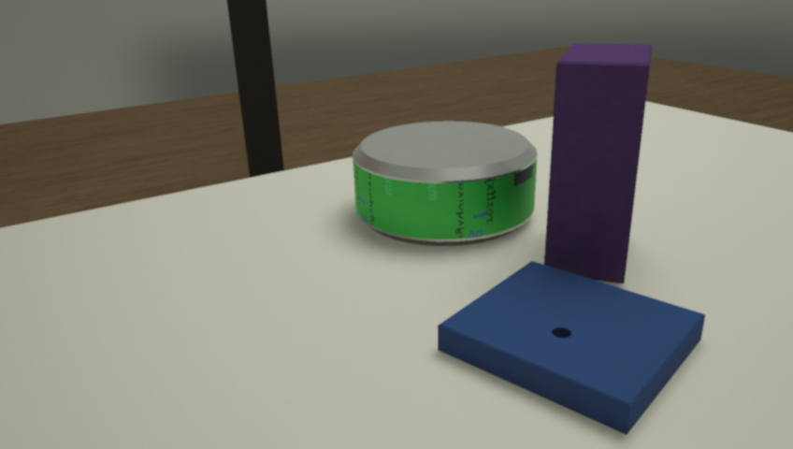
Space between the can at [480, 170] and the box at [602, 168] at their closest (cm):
1.3
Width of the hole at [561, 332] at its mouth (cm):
0.6
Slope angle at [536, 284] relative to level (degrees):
0
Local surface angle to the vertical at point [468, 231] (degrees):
0
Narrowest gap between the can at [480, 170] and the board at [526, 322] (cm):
3.6
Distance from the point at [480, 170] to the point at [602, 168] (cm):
5.3
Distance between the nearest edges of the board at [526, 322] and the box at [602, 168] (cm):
0.9
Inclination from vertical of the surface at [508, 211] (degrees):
0
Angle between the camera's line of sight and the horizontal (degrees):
23
